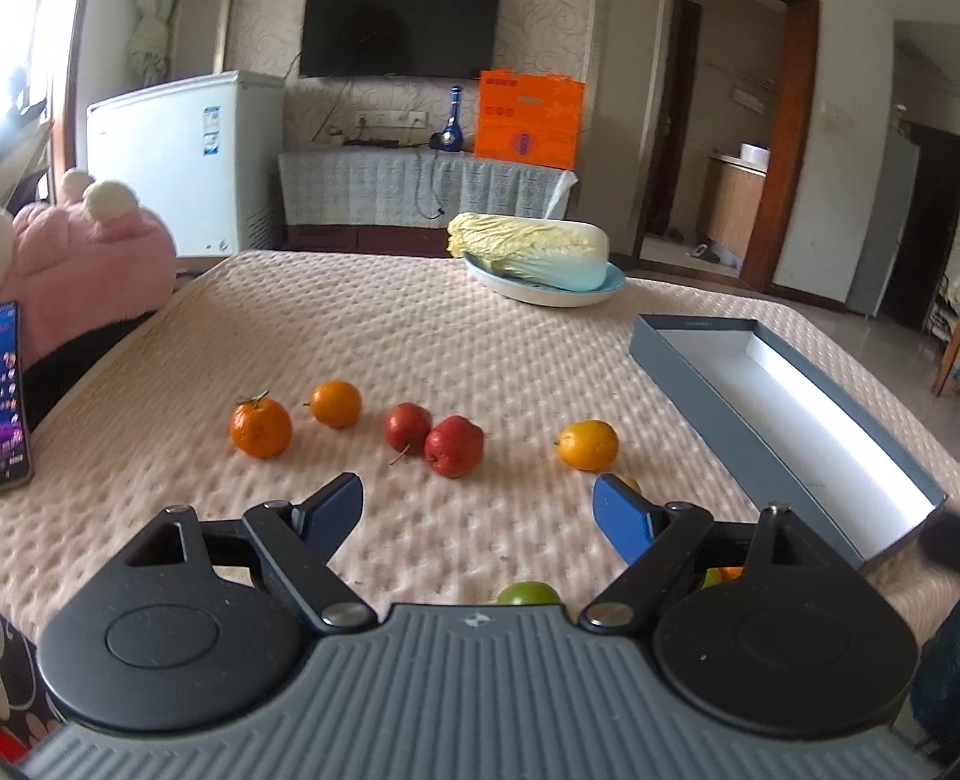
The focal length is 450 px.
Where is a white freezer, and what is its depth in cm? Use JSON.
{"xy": [180, 159], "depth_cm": 130.6}
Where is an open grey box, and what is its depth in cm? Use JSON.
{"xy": [780, 413], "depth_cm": 34.8}
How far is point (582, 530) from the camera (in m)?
0.232
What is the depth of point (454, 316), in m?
0.446
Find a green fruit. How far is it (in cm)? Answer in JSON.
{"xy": [528, 593], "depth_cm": 17.2}
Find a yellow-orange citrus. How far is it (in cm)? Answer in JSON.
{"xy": [588, 444], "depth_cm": 26.2}
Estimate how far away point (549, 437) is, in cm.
29.9
